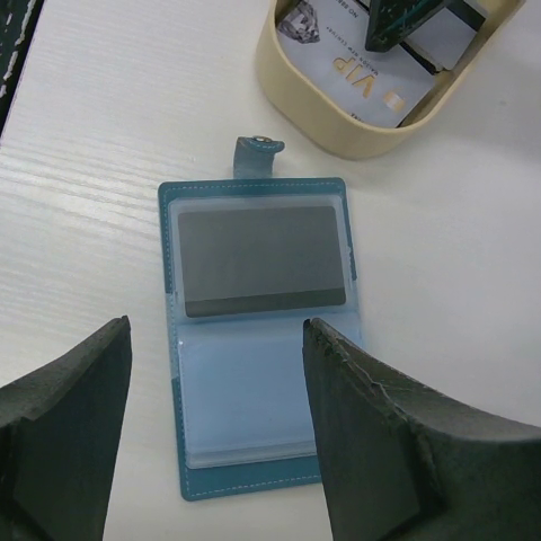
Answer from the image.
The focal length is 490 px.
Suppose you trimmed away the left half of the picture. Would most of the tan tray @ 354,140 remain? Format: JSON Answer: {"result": "yes"}
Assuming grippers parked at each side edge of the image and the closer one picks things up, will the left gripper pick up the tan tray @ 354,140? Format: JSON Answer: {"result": "no"}
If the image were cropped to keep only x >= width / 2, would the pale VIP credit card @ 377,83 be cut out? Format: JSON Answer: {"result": "no"}
